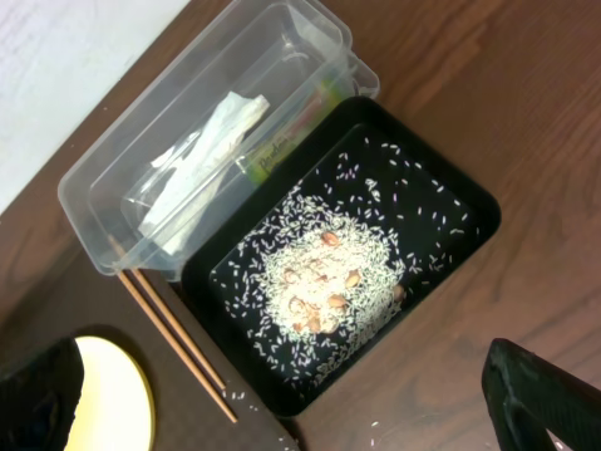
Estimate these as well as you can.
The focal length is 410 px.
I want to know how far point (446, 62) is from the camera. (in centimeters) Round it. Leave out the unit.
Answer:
42
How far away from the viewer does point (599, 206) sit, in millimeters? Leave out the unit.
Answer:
355
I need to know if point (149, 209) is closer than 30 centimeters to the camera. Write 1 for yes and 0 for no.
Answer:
0
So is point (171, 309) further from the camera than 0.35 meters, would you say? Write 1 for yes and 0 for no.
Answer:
1
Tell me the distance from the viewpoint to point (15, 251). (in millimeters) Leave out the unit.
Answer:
554
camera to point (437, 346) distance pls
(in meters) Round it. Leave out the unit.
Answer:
0.37
